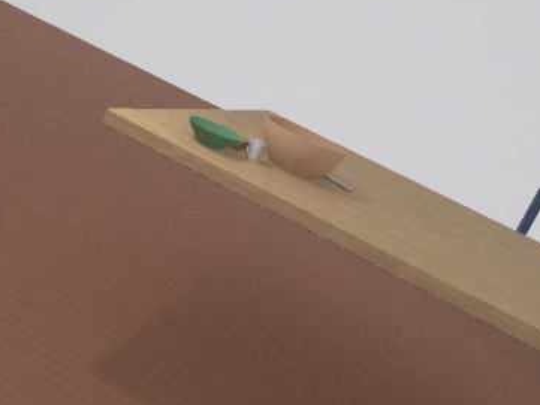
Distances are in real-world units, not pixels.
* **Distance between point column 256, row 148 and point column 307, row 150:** 10 cm
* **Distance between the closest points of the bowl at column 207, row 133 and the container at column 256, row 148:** 2 cm
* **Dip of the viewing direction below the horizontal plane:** 15 deg
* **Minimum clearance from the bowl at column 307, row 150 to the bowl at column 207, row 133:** 7 cm
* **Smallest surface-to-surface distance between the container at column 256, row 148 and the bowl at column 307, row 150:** 2 cm
